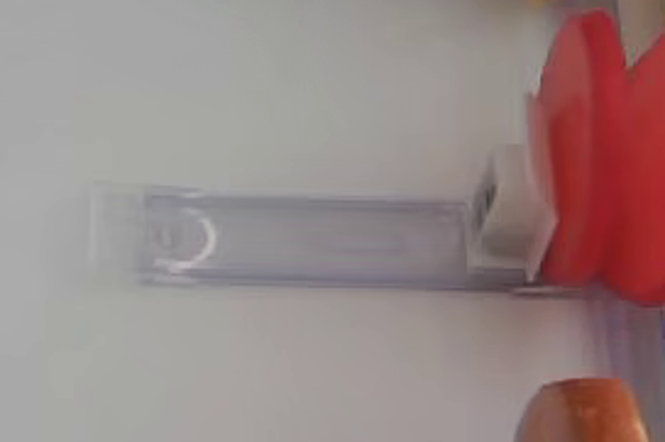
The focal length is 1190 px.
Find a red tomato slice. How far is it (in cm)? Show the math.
Location: (580, 98)
Endpoints: (569, 284), (585, 14)
Size in pixels = sqrt((585 - 569)**2 + (284 - 14)**2) = 270 px
Physical size ~ 7.8 cm
Distance = focal length * physical size / size in pixels = 1190 * 7.8 / 270 = 34.4 cm
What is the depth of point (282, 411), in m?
0.375
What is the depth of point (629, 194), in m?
0.346
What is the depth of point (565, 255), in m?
0.354
